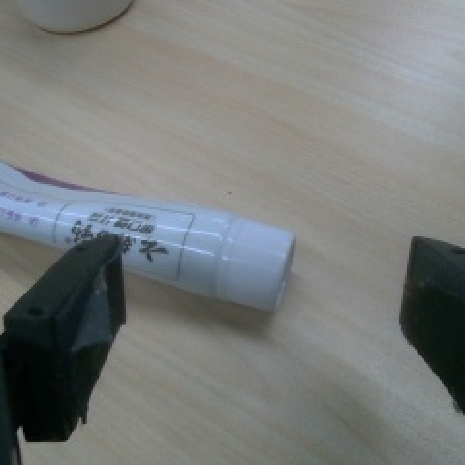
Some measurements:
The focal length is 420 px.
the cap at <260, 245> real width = 2 cm
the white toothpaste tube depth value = 13 cm
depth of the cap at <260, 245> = 13 cm
